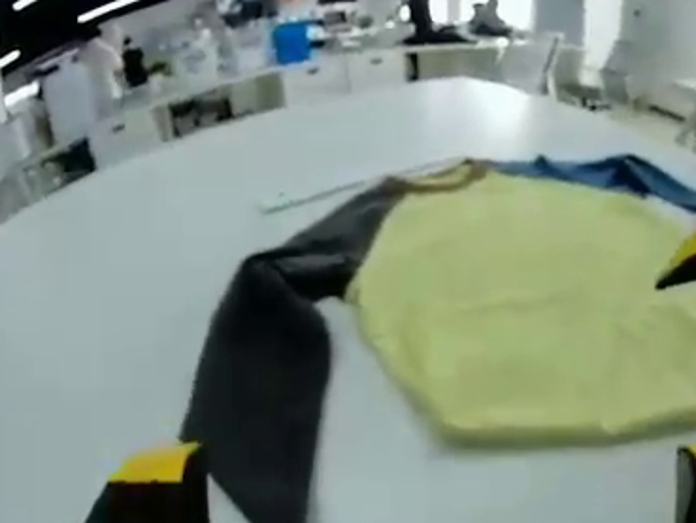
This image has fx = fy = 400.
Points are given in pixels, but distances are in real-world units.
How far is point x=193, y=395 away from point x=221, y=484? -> Somewhere around 7.7cm.
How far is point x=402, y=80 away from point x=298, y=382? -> Somewhere around 253.6cm.
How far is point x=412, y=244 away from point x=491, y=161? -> Somewhere around 23.4cm.
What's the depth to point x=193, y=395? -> About 25.6cm.
